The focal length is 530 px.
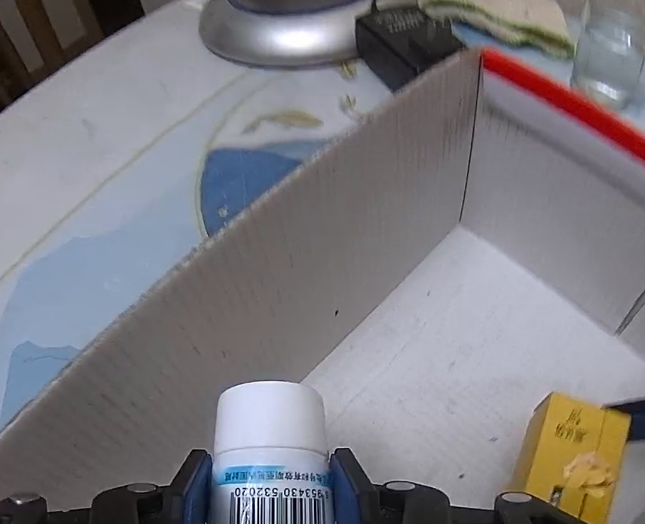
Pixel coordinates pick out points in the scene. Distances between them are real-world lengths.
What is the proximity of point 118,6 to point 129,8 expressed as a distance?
6.2 cm

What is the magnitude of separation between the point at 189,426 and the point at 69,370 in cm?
6.5

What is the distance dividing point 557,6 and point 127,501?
0.486m

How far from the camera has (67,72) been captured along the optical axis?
0.414m

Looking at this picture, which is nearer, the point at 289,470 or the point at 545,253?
the point at 289,470

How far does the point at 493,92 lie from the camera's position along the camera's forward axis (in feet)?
0.654

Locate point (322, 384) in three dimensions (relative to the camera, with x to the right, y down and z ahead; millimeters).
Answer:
(0, 53, 229)

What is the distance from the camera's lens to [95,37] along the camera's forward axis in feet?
6.092

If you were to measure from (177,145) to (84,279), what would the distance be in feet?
0.361

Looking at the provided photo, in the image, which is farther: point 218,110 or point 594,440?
point 218,110

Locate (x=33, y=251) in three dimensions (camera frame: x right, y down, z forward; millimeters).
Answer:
(-176, -11, 294)

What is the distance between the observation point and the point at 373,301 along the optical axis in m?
0.241

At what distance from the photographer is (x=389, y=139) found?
7.10 inches

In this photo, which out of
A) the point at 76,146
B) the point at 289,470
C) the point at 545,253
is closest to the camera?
the point at 289,470

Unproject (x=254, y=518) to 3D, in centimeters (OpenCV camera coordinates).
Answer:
(-1.5, 6.0, 11.3)

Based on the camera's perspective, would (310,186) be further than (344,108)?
No

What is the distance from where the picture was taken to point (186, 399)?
0.549 feet

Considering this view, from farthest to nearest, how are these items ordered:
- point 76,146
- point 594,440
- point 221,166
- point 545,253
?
point 76,146, point 221,166, point 545,253, point 594,440

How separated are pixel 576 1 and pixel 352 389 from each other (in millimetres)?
465

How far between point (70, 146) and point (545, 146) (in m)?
0.311

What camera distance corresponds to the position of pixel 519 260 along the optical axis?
25.6 centimetres

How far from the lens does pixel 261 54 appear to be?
372 mm

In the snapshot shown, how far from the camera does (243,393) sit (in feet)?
0.454
